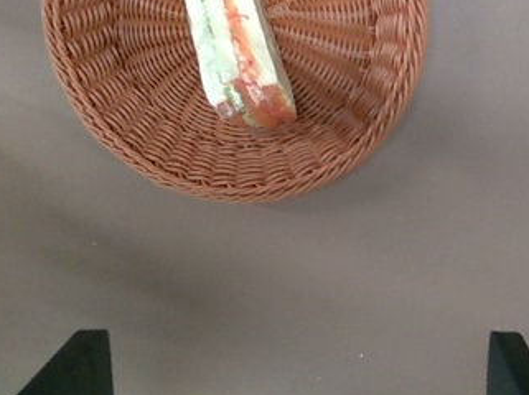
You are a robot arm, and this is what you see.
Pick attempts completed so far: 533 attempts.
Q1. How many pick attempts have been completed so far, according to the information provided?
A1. 533 attempts

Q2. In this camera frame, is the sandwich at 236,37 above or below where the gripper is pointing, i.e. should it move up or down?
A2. Move up in the image.

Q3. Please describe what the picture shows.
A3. The picture shows a brown woven basket holding a sandwich-like item on a plain grey surface, with two dark gripper tips at the lower corners.

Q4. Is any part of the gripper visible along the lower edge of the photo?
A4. Yes, dark gripper tips are visible in the two lower corners.

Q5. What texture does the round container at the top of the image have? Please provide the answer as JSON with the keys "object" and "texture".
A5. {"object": "basket", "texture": "woven"}

